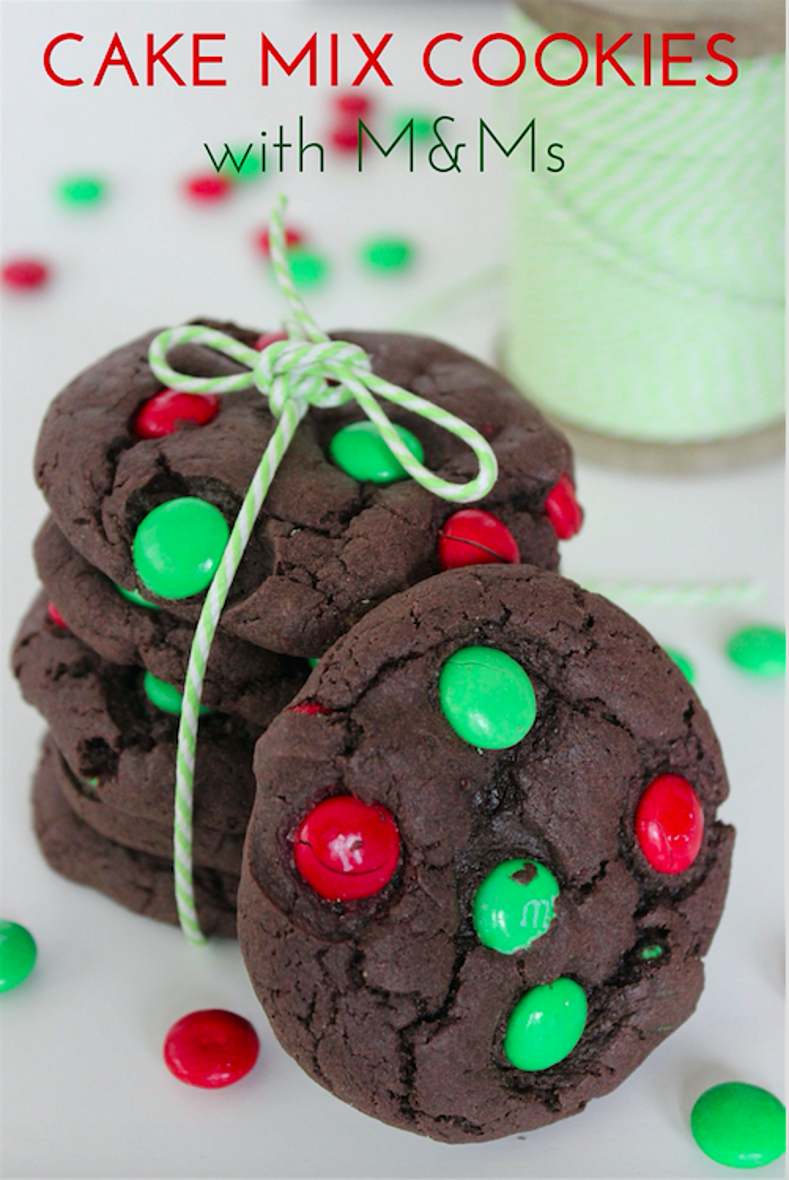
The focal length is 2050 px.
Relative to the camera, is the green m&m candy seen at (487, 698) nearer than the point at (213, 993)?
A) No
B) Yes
B)
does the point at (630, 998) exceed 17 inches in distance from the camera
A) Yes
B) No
B)
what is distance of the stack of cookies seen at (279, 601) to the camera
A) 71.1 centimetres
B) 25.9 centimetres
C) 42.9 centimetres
B)
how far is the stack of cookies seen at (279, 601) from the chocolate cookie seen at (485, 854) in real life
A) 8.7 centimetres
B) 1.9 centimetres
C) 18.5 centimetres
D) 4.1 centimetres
D)
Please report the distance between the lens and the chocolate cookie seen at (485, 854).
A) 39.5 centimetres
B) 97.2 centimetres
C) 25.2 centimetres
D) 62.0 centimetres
C)
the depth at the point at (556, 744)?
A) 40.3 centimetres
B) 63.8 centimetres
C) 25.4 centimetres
C)
